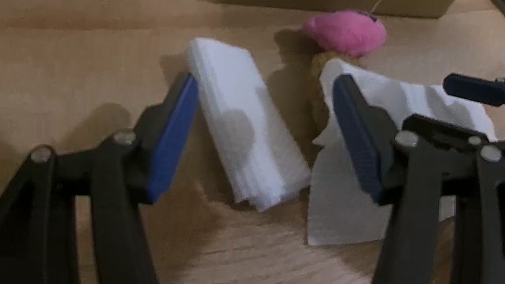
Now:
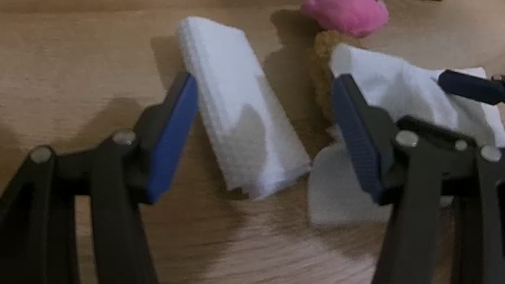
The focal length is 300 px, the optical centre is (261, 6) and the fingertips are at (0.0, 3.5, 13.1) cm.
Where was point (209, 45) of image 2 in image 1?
[216, 64]
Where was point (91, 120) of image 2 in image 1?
[98, 132]
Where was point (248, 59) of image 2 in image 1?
[253, 77]
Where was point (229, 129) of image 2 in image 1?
[236, 144]
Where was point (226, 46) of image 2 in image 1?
[232, 65]
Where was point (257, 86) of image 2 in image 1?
[261, 103]
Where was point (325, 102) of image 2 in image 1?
[320, 119]
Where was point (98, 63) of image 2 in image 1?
[106, 80]
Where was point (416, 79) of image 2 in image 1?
[414, 93]
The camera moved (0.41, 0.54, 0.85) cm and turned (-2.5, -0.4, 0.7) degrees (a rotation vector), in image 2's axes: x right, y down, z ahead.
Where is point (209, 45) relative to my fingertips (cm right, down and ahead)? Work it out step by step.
Same point in image 1: (216, 64)
Lens distortion: small
With the camera's turn undone = (216, 64) rotated by (2.5, 0.4, -0.7) degrees = (219, 51)
Shift in x = 219 - 209 = 10 px
Pixels from centre = 219 - 261 = -42 px
Depth = (focal length · move right - pixels from centre · move ahead) / shift = (300 · 0.41 - (-42) · 0.85) / 10 = (123 - (-35.7)) / 10 = 158.7 / 10 = 15.9 cm
Right of the camera = (x - centre x) · depth / focal length = (209 - 261) · 15.9 / 300 = -2.8 cm
Down from the camera = (y - centre y) · depth / focal length = (45 - 6) · 15.9 / 300 = 2.1 cm
Offset = (right, down, depth) - fingertips = (-2.8, 2.1, 15.9) - (0.0, 3.5, 13.1) = (-2.8, -1.4, 2.8) cm
Between the fingers? no
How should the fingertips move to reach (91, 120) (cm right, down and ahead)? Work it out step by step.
Same point in image 1: (98, 132)
Lens distortion: too large to triangulate
Estimated depth ≈ 13.4 cm
Right of the camera ≈ -9.2 cm
Down from the camera ≈ 6.2 cm
Offset = (right, down, depth) - fingertips = (-9.2, 6.2, 13.4) - (0.0, 3.5, 13.1) = (-9.2, 2.7, 0.3) cm
Between the fingers? no
